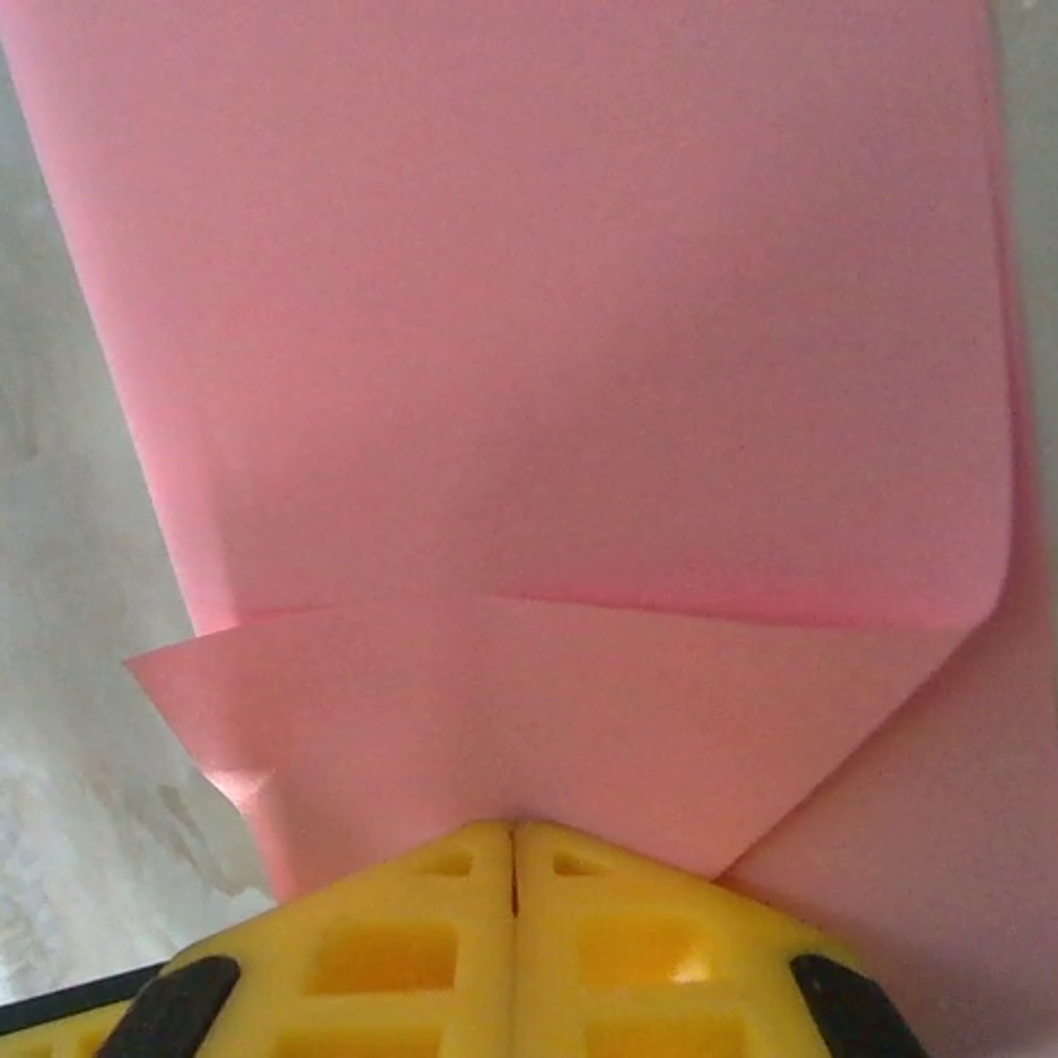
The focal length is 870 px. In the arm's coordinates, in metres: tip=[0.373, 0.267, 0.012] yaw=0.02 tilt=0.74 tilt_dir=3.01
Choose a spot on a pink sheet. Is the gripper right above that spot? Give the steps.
Pink sheet: pixel (565, 358)
Spot straight below the gripper: (512, 864)
Error right in the picture ≈ 0.007 m
Error up in the picture ≈ 0.055 m
Picture right, in the arm's axes = (cos(yaw), sin(yaw)) = (cos(0.02), sin(0.02)) = (1.000, 0.020)
Picture up, in the arm's axes = (-sin(yaw), cos(yaw)) = (-0.020, 1.000)
Move = error right · picture right + error up · picture up = 0.007 · (1.000, 0.020) + 0.055 · (-0.020, 1.000) = (0.006, 0.055) m
New position = tip + move = (0.373, 0.267) + (0.006, 0.055) = (0.379, 0.322) m
Length of the move = √(0.006² + 0.055²) = 0.055 m
Lined up (within 0.02 m)? 0.055 ≥ 0.02, so no
